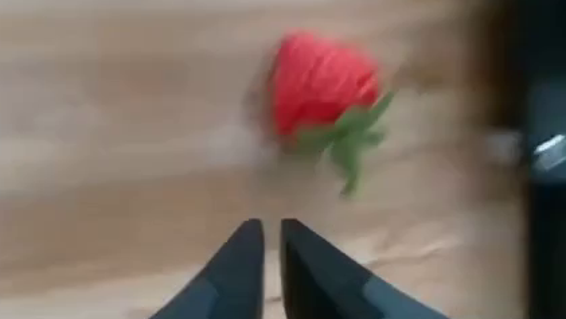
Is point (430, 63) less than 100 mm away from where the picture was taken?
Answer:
no
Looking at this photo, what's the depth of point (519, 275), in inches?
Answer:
7.7 in
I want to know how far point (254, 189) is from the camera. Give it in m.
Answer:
0.151 m
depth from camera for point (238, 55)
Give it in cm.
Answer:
14.4 cm
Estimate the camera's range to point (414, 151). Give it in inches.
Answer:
6.8 in
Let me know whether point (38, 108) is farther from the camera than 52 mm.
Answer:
yes
